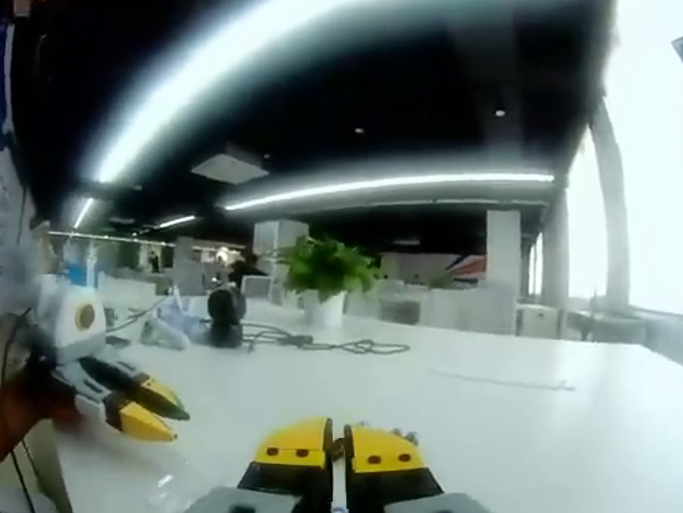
The camera depth at the point at (x=544, y=194) is 3.79 meters.
Along the camera's viewing axis, the point at (x=484, y=216) is 4.68 meters out.
The camera sees the point at (x=352, y=148) at a depth of 3.67 meters.
Taking depth into account, the point at (x=484, y=216) and the point at (x=357, y=161) are 2.49 meters apart.
The distance between the lens and the point at (x=370, y=321) is 1.20 meters.
The depth of the point at (x=514, y=218) is 4.37 meters.
From the viewpoint of this photo, the point at (x=357, y=161) is 3.97 meters away.
